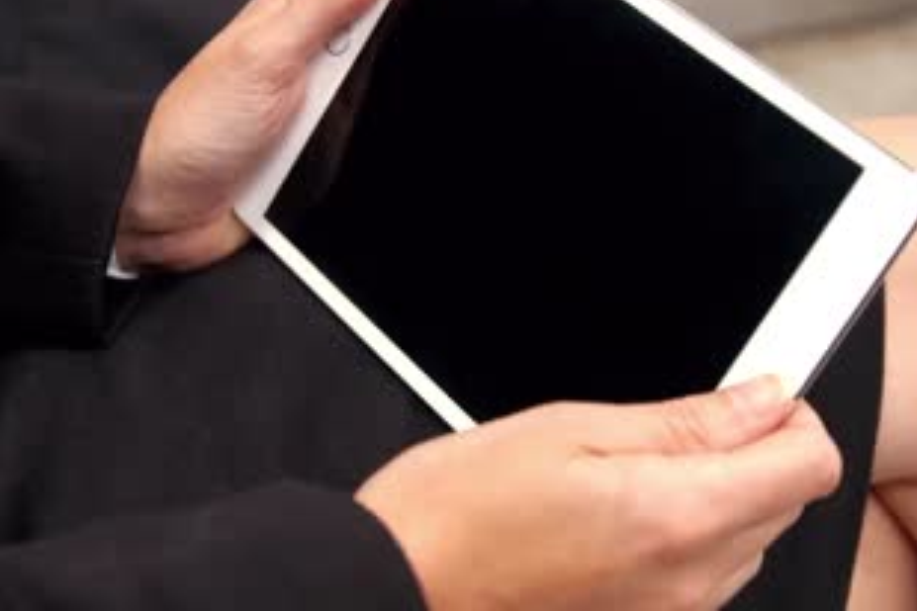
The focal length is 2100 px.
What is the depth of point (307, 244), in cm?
75.2
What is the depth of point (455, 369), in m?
0.696
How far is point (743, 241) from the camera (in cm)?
64.3
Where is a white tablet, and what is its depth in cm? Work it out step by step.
Position in the image: (565, 182)
Opposite edges: (310, 87), (873, 289)
Size in the image = sqrt((873 - 310)^2 + (289 - 87)^2) = 598 px
Real size: about 19.6 cm
Distance = focal length * real size / size in the image = 2100 * 19.6 / 598 = 68.8 cm
